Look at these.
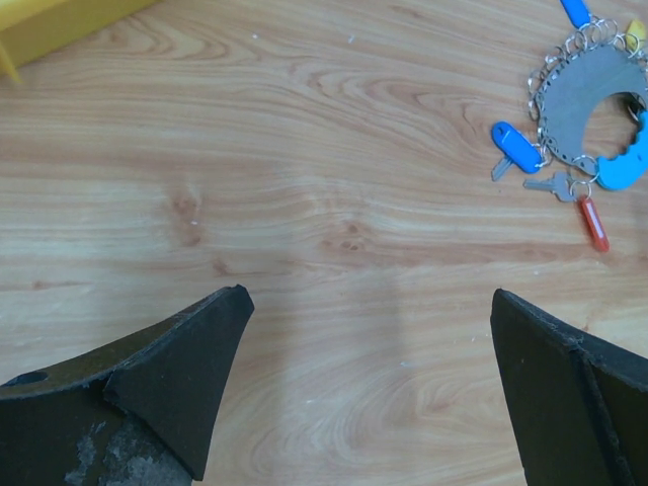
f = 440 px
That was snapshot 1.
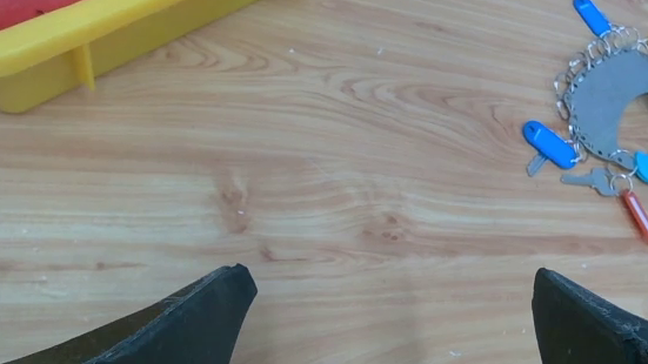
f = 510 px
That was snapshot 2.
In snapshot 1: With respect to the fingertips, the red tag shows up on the right side of the frame.
